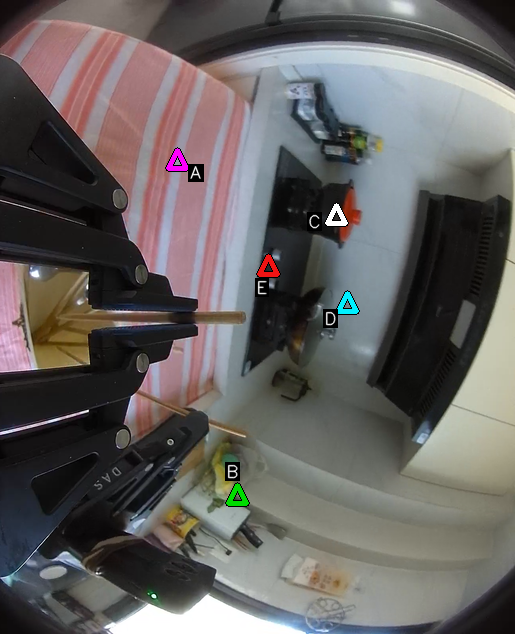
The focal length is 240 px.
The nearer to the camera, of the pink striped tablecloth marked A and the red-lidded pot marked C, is the pink striped tablecloth.
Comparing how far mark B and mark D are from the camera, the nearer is mark B.
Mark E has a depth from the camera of 29.0 inches.
